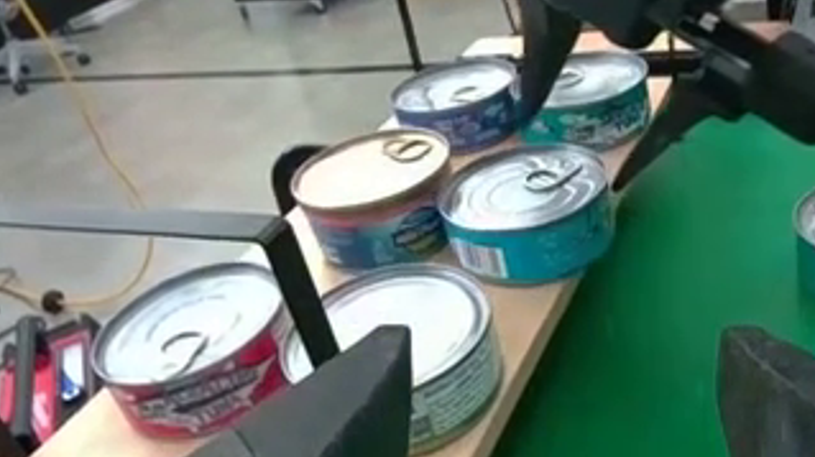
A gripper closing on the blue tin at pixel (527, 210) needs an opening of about 79 mm.
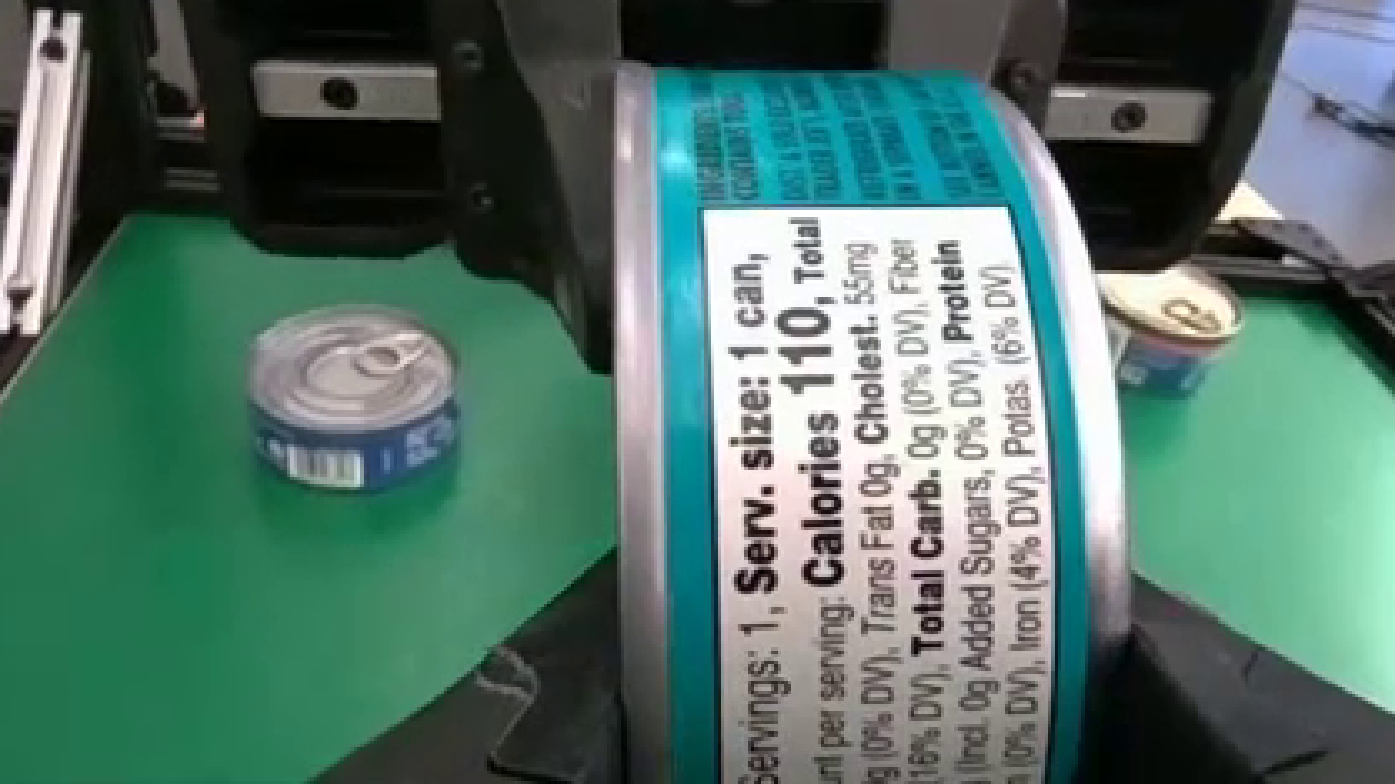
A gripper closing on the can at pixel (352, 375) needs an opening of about 77 mm.
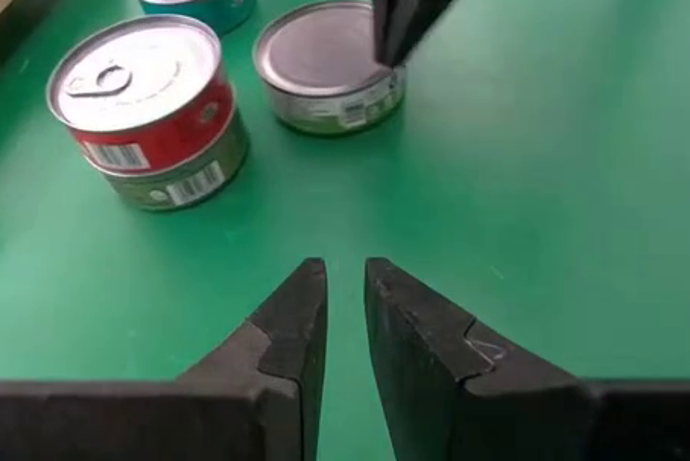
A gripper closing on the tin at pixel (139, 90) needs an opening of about 74 mm.
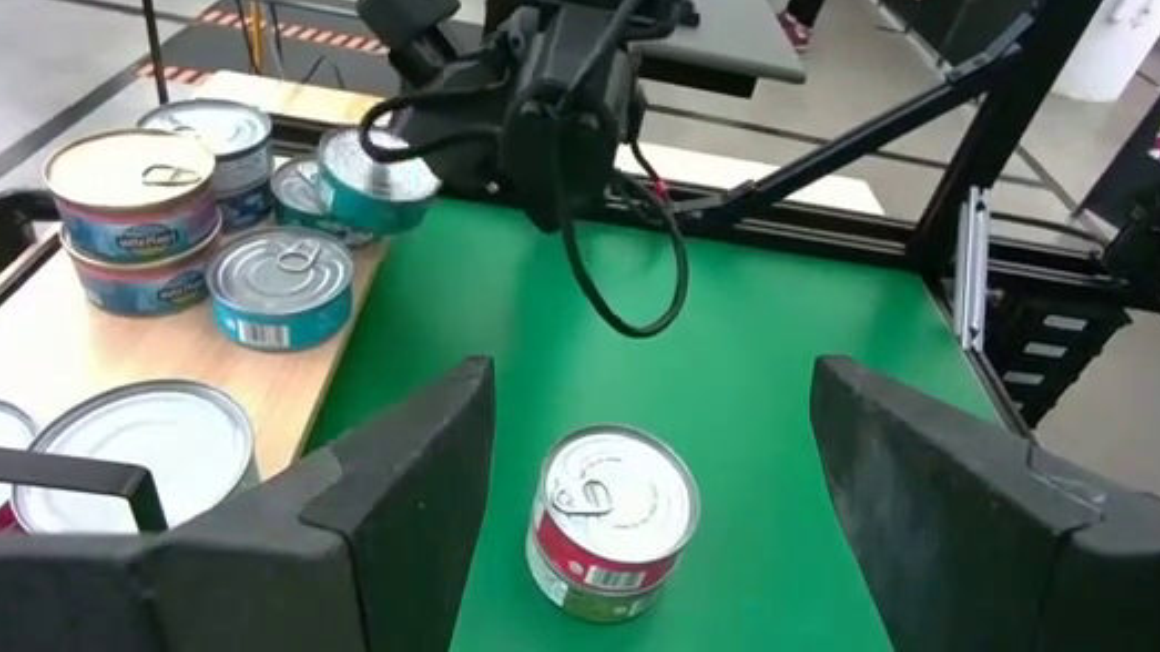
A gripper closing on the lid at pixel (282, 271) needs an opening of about 82 mm.
